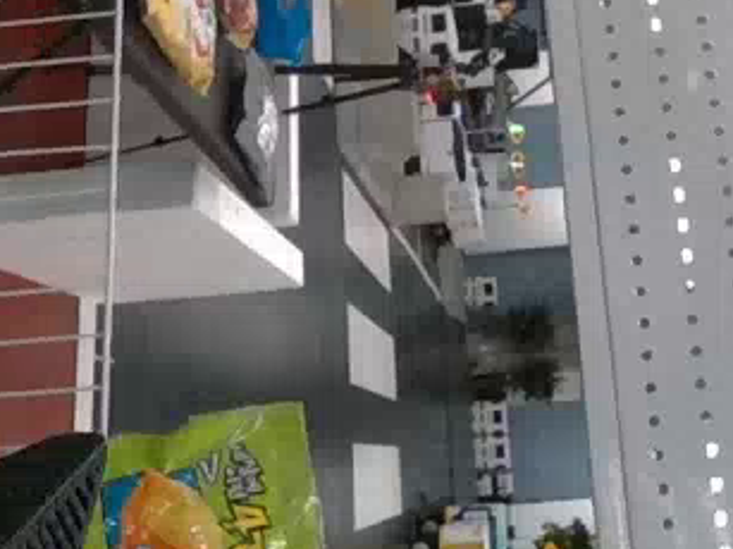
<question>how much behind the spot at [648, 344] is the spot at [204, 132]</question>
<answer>107.8 cm.</answer>
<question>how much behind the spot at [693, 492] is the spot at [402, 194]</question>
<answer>697.7 cm.</answer>
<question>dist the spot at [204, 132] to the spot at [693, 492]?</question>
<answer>121.5 cm.</answer>
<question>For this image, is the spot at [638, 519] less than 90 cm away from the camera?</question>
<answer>Yes.</answer>
